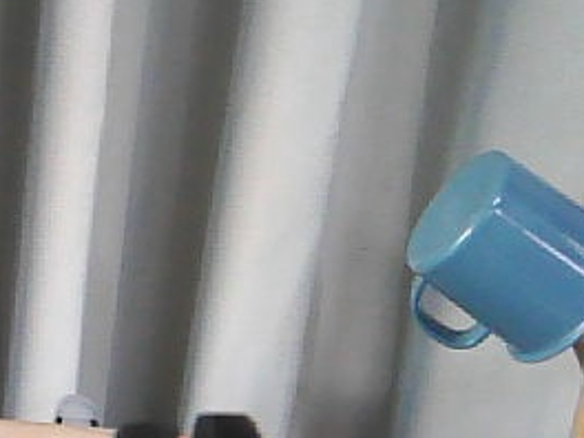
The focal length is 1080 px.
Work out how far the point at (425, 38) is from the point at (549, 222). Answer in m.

about 0.183 m

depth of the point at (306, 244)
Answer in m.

about 0.578 m

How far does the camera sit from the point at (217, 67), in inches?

about 23.3 in

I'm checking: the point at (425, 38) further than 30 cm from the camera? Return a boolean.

true

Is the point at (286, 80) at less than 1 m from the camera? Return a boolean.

true

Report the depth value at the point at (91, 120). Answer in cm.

about 54.7 cm

